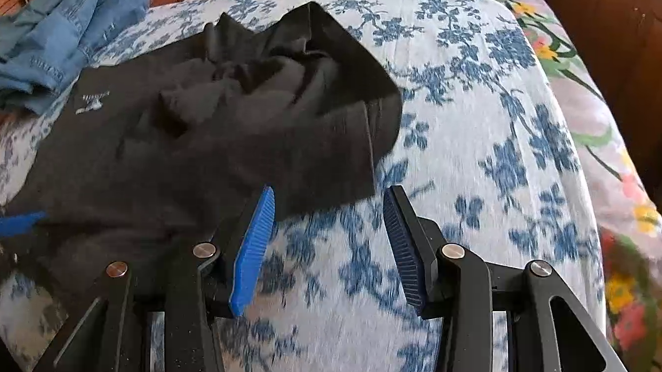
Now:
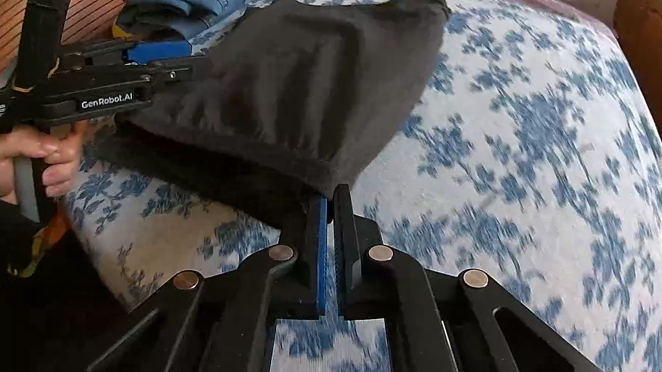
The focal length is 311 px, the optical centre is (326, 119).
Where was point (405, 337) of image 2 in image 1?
on the gripper
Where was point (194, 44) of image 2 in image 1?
[45, 119]
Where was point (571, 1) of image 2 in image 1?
out of view
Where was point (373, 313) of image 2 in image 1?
on the gripper
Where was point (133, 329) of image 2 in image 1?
on the gripper
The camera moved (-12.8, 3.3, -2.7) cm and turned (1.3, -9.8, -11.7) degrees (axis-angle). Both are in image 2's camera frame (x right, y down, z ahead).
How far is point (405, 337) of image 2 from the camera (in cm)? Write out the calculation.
In image 1: it moves with the camera, so can't triangulate
Depth by eye ≈ 4.9 cm
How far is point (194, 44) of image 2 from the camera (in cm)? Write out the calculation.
In image 1: (45, 119)
Lens distortion: too large to triangulate
Depth by eye ≈ 34.4 cm
